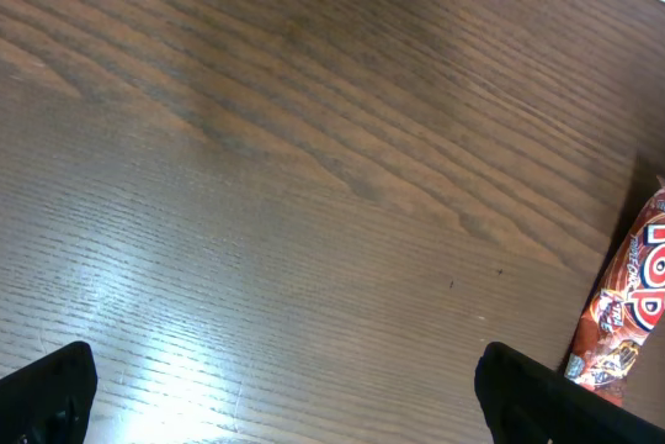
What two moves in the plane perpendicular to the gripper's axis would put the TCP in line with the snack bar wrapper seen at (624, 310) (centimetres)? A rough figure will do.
right: 24cm; down: 11cm
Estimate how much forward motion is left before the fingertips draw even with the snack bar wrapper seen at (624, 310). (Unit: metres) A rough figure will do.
roughly 0.16m
